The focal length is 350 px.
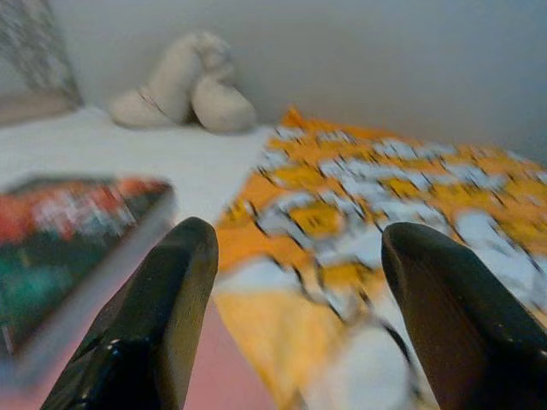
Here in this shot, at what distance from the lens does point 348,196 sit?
2.213 ft

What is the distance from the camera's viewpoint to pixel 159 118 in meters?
1.127

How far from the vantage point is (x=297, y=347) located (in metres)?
0.291

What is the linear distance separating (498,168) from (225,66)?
84.4 centimetres

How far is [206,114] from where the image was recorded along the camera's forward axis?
1.091 meters

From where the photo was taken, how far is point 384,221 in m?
0.579

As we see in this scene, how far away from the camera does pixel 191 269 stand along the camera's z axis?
2.94 inches

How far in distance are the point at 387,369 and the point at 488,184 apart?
697 millimetres

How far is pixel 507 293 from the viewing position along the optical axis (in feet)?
0.212

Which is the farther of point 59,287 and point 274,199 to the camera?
point 274,199

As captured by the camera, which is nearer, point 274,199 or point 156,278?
point 156,278

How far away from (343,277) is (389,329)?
5.67 inches

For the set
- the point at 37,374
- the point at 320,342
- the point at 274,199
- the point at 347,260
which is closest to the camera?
the point at 37,374

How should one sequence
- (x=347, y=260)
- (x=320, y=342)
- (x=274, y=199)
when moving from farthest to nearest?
(x=274, y=199) → (x=347, y=260) → (x=320, y=342)

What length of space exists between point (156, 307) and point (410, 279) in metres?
0.060

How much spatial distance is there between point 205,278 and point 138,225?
18.5cm

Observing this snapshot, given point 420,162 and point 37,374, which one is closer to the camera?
point 37,374

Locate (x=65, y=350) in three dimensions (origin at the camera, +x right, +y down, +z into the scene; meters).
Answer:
(-0.098, 0.071, 0.168)

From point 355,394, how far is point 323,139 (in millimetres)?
886

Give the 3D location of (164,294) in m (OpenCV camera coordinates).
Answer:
(-0.020, 0.017, 0.065)

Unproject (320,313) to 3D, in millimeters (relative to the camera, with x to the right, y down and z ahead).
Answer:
(46, 105, 334)

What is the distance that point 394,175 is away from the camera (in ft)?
2.650

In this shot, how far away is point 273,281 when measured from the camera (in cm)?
40.7
